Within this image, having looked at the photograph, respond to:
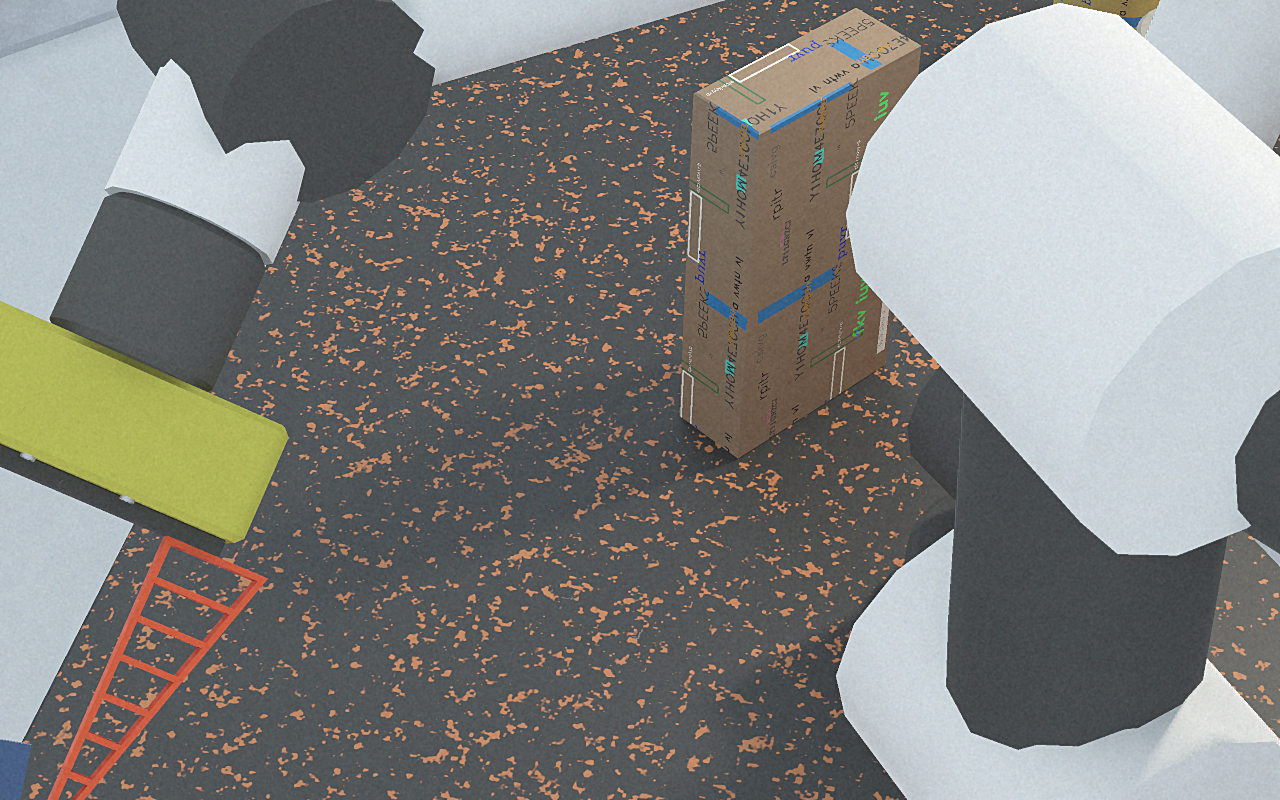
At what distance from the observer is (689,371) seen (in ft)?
3.851

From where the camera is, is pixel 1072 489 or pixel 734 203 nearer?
pixel 1072 489

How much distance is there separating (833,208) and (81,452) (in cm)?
40.8

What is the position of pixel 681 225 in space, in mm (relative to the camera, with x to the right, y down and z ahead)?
(21, -87, 1303)

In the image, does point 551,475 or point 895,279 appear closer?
point 895,279

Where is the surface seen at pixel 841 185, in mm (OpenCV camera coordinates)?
(87, -92, 1119)

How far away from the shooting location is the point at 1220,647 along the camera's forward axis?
1.097 metres

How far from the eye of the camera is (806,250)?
1.126 m

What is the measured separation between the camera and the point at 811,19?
56.83 inches

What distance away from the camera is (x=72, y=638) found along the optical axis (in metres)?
2.221

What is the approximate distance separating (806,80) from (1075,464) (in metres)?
0.440

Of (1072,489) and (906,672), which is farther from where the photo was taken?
(906,672)

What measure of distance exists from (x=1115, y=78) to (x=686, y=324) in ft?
1.526

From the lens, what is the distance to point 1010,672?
799mm

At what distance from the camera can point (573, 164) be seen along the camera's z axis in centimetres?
133.9

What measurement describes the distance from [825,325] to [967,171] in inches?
18.26

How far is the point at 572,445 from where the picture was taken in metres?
1.181
